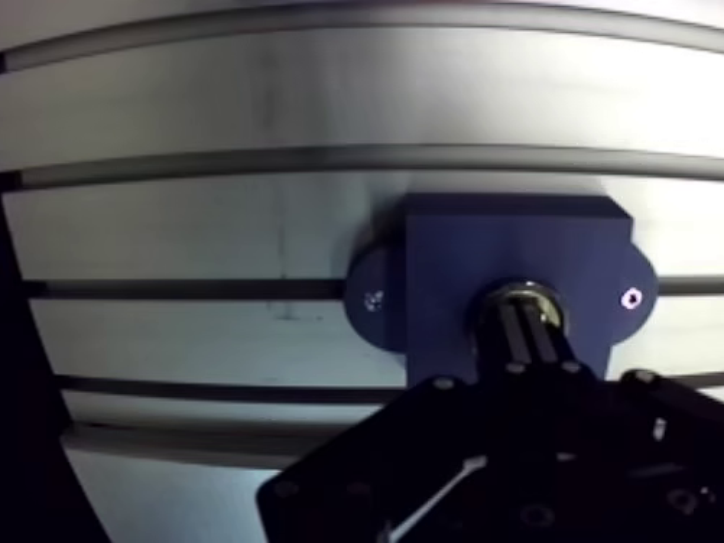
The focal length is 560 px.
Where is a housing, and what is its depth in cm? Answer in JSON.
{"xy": [438, 267], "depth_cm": 17.7}
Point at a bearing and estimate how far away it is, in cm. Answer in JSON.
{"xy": [522, 292], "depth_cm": 17.7}
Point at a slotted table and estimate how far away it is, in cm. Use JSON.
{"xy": [171, 129], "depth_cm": 17.8}
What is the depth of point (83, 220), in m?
0.191
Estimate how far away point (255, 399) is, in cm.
23.0
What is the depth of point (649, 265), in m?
0.196
